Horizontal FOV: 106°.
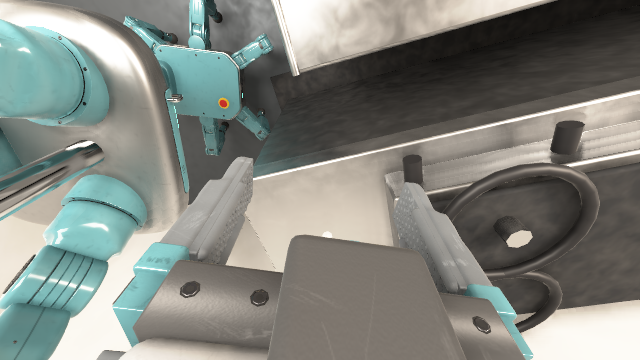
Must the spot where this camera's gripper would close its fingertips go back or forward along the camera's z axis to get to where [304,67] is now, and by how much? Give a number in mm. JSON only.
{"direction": "forward", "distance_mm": 315}

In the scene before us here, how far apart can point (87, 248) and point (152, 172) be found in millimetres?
184

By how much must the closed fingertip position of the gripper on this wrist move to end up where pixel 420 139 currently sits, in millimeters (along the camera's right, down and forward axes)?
(206, -90, 352)

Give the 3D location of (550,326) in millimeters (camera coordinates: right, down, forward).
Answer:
(594, 378, 628)

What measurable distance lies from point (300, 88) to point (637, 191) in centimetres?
120.4

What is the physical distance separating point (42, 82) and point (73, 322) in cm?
125.0

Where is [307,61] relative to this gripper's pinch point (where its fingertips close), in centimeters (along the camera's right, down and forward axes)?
(-2.8, -23.3, 30.9)

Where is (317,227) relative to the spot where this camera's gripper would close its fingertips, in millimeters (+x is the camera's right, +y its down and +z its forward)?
(-11, 118, 475)

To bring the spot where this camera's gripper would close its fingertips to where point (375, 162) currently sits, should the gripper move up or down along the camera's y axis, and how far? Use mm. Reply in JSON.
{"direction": "up", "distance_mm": 44}

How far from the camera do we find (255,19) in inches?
45.41

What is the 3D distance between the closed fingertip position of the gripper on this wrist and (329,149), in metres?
0.432

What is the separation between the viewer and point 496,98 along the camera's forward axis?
0.633 m

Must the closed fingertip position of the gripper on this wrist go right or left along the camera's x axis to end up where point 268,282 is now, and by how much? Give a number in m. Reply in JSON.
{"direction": "left", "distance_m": 0.019}

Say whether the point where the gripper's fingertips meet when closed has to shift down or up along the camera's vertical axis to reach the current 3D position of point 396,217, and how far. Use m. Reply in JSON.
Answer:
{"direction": "down", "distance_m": 0.019}

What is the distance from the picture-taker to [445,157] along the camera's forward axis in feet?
1.725

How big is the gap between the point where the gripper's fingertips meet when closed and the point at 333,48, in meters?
0.390

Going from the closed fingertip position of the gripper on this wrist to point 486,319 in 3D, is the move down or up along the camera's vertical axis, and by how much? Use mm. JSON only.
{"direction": "down", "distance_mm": 34}

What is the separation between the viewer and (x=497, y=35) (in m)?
1.163

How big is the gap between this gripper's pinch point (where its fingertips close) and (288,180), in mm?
409

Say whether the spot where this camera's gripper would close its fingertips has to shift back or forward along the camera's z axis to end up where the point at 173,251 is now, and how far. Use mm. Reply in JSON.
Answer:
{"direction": "back", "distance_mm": 77}
